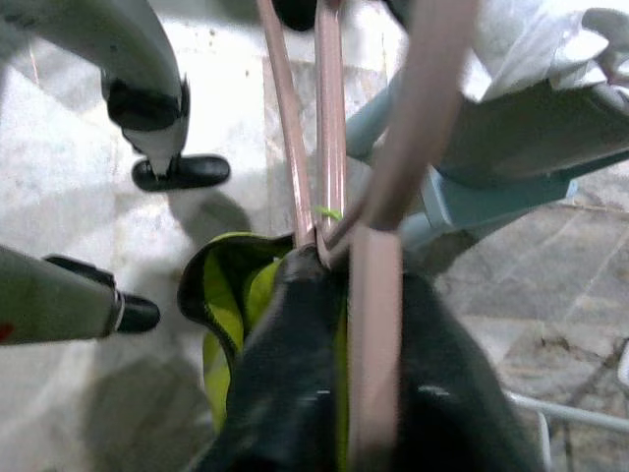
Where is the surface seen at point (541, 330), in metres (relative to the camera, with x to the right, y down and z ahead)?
(0.540, 0.234, 0.944)

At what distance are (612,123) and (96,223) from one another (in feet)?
2.634

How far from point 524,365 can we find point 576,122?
0.711 meters

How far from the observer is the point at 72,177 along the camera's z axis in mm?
766

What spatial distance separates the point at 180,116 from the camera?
0.477 meters

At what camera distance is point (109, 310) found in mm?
458

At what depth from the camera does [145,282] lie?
0.759 m

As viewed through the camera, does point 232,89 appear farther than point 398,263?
Yes

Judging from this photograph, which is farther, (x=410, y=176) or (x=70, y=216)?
(x=70, y=216)

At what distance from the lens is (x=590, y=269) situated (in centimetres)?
100.2

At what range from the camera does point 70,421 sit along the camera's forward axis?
702 mm

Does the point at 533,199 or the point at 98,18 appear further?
the point at 533,199

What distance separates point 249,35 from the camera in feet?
2.940

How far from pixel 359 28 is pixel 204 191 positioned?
55.1 cm

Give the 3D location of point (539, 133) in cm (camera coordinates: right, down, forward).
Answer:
(25.1, -11.1, 44.2)

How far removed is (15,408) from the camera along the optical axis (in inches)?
27.16

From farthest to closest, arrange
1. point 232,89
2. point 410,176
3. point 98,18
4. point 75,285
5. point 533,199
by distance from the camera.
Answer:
point 232,89
point 533,199
point 75,285
point 98,18
point 410,176

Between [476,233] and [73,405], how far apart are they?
89.3 cm

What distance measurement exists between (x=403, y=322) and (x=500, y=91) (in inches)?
14.77

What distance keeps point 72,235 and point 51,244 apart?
38 mm

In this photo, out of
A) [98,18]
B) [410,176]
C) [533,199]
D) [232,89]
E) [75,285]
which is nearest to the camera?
[410,176]

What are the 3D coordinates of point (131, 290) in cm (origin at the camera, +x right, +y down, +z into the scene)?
(-34.7, 10.9, 74.9)

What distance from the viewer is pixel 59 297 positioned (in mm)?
361
